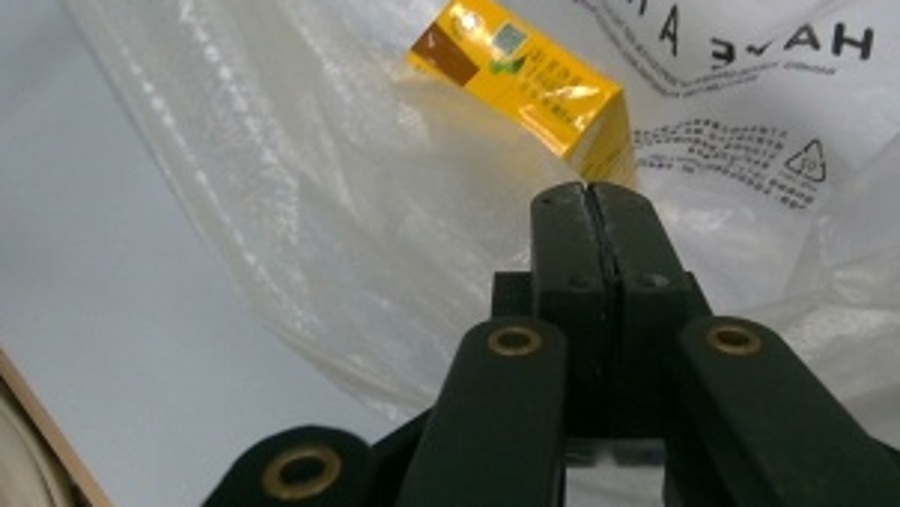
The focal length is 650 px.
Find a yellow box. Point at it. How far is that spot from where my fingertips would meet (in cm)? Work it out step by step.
Where the fingertips would meet: at (598, 267), depth ≈ 11.2 cm
Yellow box: at (528, 84), depth ≈ 19.1 cm
Ahead = object depth - fingertip depth = 19.1 - 11.2 = 7.9 cm
Right of the fingertips ≈ -1.4 cm
Down from the fingertips ≈ -4.8 cm
Straight-line distance = √(ahead² + right² + down²) = √(7.9² + (-1.4)² + (-4.8)²) = 9.3 cm
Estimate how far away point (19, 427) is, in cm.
31.8
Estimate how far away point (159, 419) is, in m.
0.303
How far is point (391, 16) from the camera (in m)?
0.326
